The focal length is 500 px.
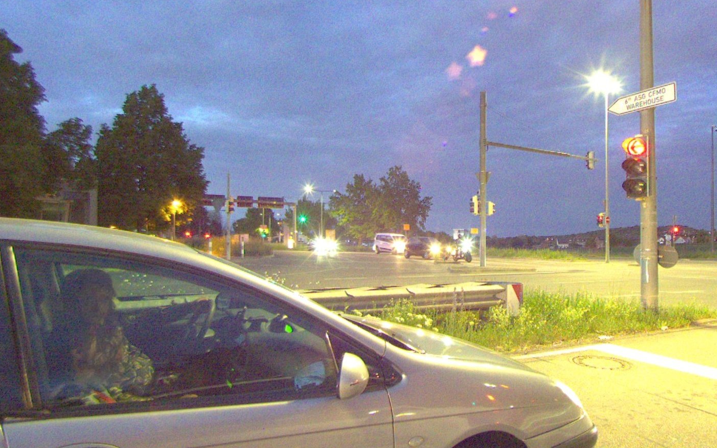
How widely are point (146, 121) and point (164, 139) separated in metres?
1.86

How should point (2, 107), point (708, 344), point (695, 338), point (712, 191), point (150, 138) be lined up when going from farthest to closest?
1. point (712, 191)
2. point (150, 138)
3. point (2, 107)
4. point (695, 338)
5. point (708, 344)

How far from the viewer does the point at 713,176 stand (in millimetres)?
47367

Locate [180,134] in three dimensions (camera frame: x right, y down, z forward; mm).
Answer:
(-14867, -7221, 43991)

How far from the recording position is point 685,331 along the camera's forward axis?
786cm

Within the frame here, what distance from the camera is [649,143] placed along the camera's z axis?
9268 millimetres

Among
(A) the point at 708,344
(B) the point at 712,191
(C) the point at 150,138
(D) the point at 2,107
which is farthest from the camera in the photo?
(B) the point at 712,191

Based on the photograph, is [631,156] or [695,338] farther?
[631,156]

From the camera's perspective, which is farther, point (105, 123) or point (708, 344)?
point (105, 123)

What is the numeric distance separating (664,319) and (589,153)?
840 inches

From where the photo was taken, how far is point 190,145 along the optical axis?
45.4 m

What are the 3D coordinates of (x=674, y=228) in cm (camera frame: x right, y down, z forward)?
(3001, 41, 4574)

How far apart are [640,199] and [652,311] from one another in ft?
6.68

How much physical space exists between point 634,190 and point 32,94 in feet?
103

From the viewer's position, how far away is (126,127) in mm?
41410

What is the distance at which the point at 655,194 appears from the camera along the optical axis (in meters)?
9.32

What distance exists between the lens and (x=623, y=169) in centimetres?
926

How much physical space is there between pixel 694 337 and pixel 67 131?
34.1 metres

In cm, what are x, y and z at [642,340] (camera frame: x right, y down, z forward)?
(422, 166, 716)

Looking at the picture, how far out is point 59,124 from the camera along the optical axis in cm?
3190

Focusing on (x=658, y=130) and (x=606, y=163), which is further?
(x=606, y=163)

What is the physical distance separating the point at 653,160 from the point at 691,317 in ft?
9.56

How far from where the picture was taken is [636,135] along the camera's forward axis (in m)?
9.27
